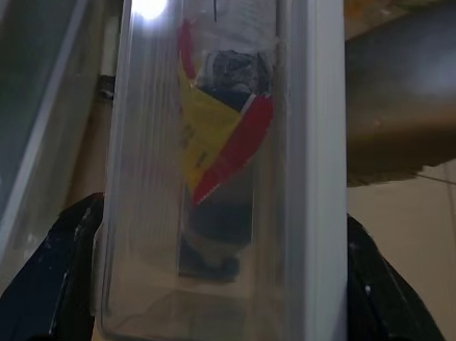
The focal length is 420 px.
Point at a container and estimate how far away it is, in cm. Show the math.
Pixel: (253, 142)
Endpoints: (107, 165), (345, 165)
Span in pixels = 345 - 107 = 238 px
Real span ≈ 5.0 cm
Distance from the camera = focal length · real span / span in pixels = 420 · 5.0 / 238 = 8.8 cm
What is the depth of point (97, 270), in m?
0.088
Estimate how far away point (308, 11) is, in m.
0.083
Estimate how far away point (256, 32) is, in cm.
10.1
